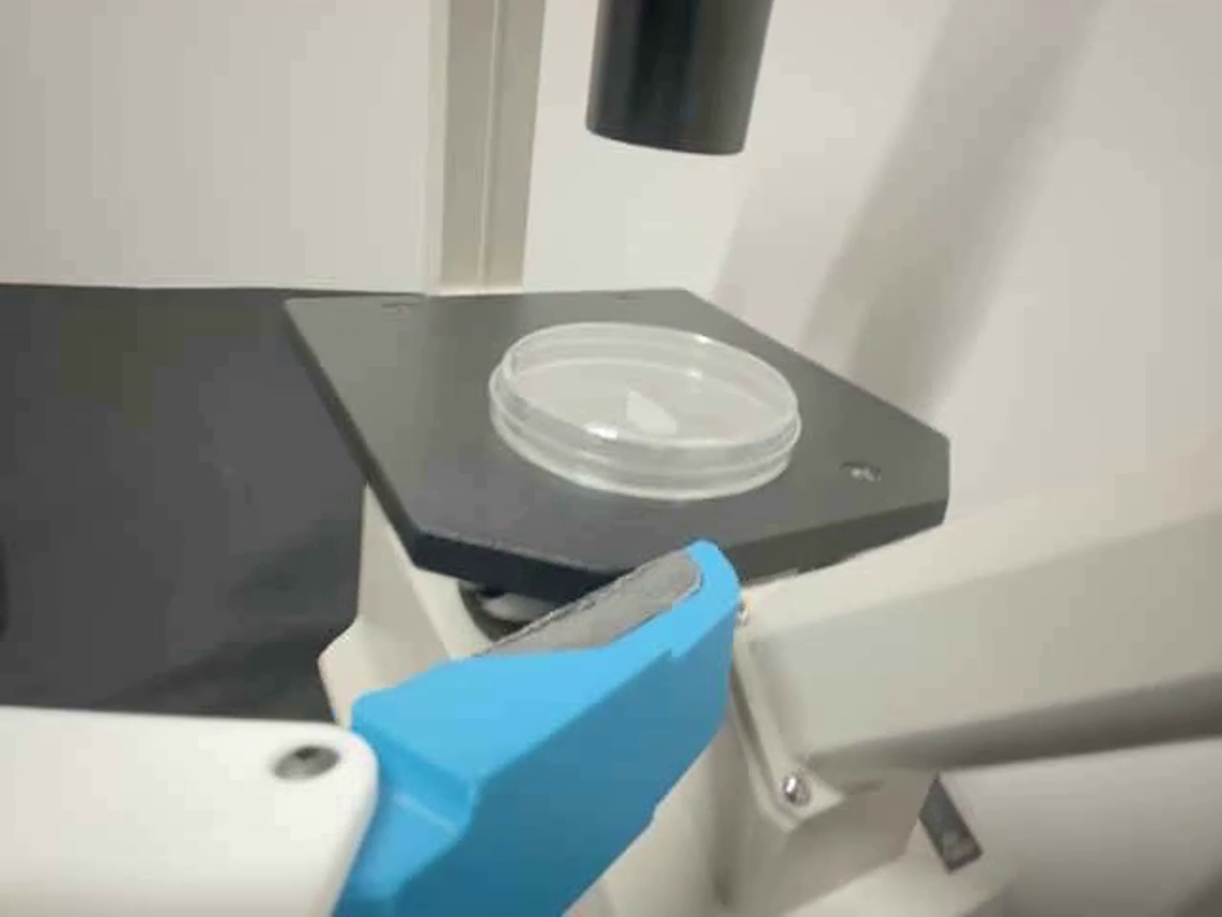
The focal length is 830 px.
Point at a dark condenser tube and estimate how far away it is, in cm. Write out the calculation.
Location: (678, 79)
Opposite edges: (594, 63), (757, 79)
Span in pixels = √((757 - 594)² + (79 - 63)²) = 164 px
Real span ≈ 4.4 cm
Distance from the camera = focal length · real span / span in pixels = 830 · 4.4 / 164 = 22.3 cm
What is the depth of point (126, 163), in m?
0.874
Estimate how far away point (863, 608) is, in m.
0.163
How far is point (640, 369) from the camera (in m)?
0.271
